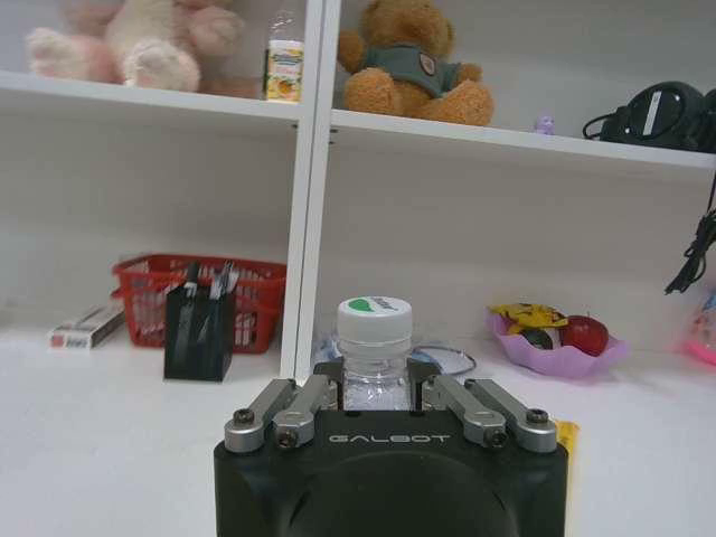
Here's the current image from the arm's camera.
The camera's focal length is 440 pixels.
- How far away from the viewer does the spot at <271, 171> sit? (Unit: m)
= 0.758
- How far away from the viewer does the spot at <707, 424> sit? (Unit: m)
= 0.569
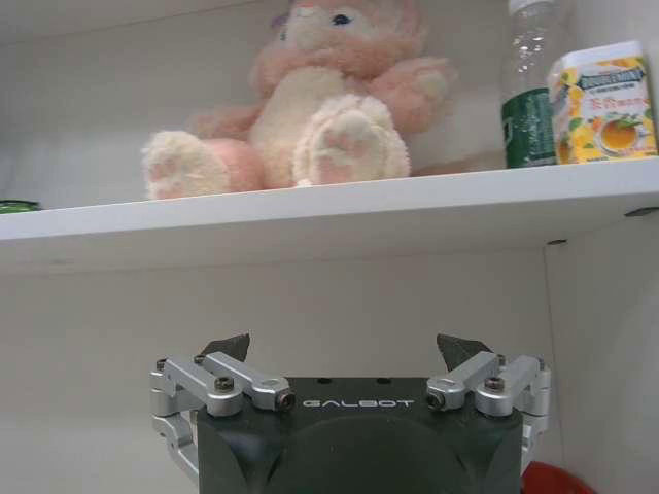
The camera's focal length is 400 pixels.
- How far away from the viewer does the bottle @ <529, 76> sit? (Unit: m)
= 0.304
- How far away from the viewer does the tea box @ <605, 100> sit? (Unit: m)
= 0.232
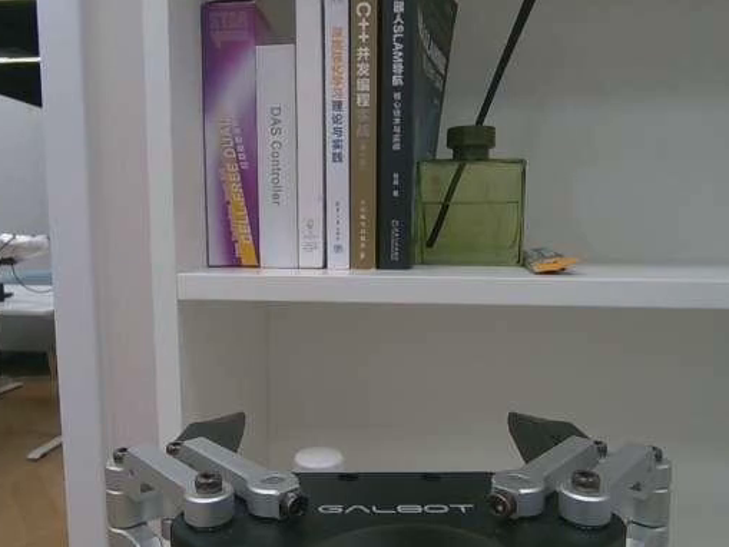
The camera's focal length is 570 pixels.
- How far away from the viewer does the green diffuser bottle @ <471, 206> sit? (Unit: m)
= 0.473
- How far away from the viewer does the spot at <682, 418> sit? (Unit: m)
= 0.601
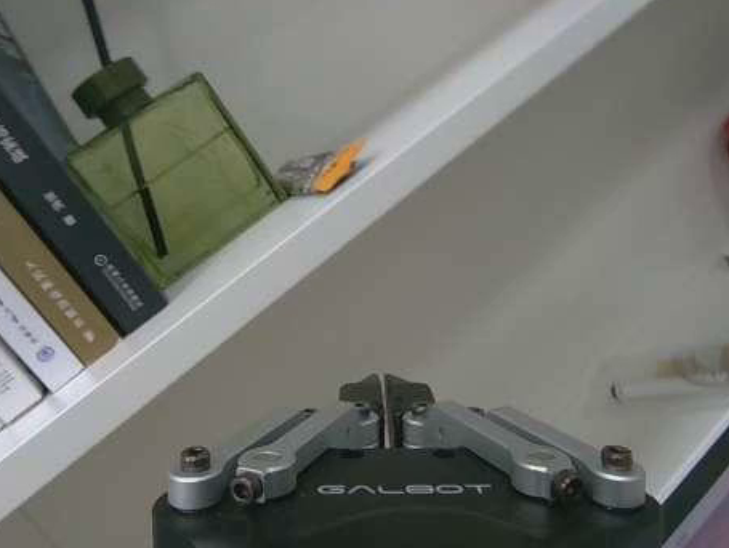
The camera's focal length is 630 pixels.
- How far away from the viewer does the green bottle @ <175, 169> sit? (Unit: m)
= 0.351
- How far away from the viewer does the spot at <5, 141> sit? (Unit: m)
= 0.259
